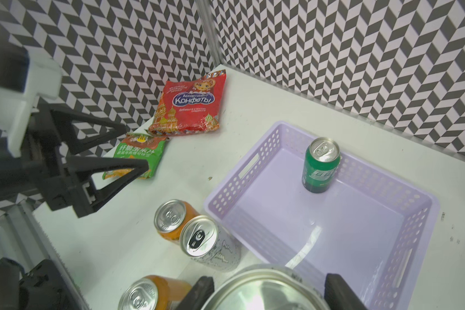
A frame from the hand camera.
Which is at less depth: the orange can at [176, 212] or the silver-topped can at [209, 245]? The silver-topped can
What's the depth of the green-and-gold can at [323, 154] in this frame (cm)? 33.6 centimetres
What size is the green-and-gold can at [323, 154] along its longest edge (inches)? 4.6 inches
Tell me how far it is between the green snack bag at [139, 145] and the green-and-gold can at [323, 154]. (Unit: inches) 18.6 inches
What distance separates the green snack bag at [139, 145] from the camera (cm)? 50.3 centimetres
